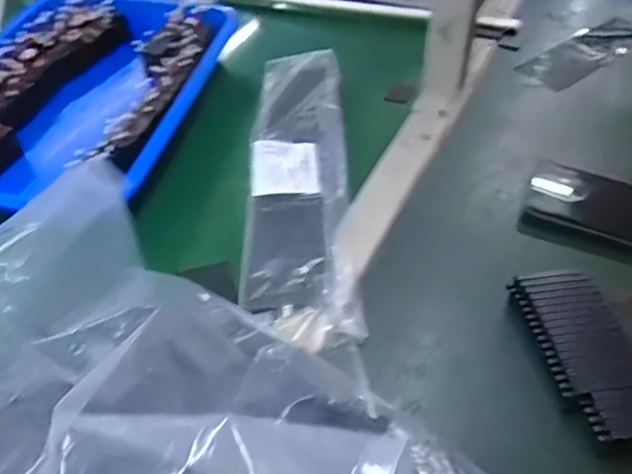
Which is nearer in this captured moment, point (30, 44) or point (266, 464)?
point (266, 464)

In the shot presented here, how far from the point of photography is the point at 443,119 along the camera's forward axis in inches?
23.93

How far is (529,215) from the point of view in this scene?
0.48m

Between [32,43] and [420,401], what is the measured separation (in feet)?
1.85

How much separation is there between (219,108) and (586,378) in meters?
0.50

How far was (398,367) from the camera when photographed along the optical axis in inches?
15.73

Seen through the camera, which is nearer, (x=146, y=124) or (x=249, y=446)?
(x=249, y=446)

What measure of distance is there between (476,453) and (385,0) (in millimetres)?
630

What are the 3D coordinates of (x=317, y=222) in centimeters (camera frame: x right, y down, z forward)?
(0.1, -1.3, 48.3)

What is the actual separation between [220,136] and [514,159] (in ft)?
1.09

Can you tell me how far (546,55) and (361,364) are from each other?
0.49 meters

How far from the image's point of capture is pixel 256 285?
448 millimetres

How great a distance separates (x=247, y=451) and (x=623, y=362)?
12.24 inches

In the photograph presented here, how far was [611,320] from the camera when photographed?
40.2 centimetres

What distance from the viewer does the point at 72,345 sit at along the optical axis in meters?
0.29

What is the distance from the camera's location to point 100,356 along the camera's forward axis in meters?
0.29

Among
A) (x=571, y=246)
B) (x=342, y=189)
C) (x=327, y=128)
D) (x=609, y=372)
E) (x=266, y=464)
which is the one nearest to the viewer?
(x=266, y=464)

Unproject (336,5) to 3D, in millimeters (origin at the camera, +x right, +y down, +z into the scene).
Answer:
(28, -318, 768)

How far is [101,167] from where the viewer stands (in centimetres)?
43.9

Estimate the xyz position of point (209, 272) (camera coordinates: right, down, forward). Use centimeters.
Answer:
(-9.4, 3.1, 49.2)

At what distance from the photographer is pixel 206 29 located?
2.167 feet

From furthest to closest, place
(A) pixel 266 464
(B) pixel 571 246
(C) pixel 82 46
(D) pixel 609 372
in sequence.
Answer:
(C) pixel 82 46, (B) pixel 571 246, (D) pixel 609 372, (A) pixel 266 464

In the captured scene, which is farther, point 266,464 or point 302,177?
point 302,177
